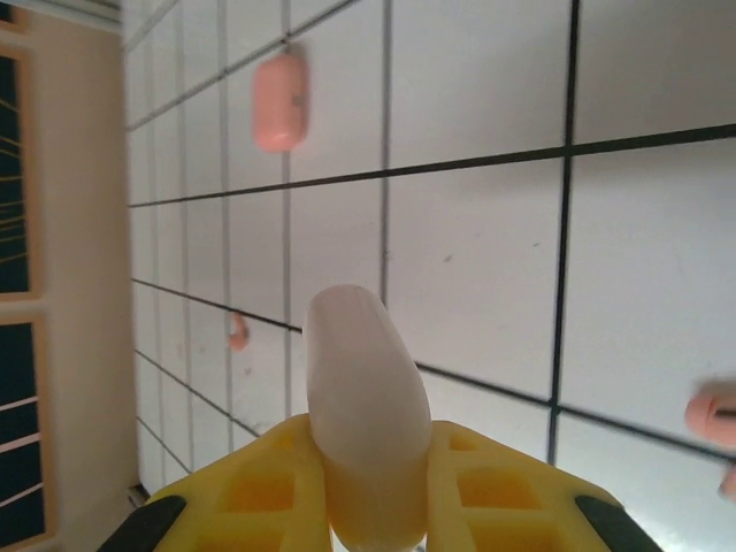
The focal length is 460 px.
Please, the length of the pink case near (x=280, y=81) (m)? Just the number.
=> 0.059
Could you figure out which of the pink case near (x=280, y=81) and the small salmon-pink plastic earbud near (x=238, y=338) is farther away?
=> small salmon-pink plastic earbud
